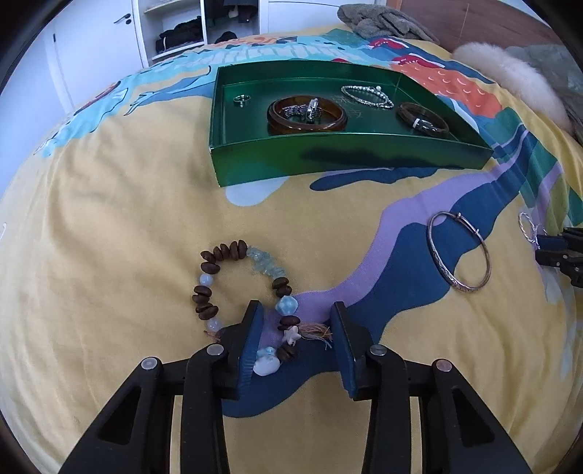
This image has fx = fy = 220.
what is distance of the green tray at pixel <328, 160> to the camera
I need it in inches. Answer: 5.9in
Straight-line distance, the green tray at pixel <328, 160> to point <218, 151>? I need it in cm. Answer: 7.6cm
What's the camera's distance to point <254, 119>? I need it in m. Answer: 0.194m
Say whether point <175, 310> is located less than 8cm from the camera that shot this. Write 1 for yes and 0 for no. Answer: 0
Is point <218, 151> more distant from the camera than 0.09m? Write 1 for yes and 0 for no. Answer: 1
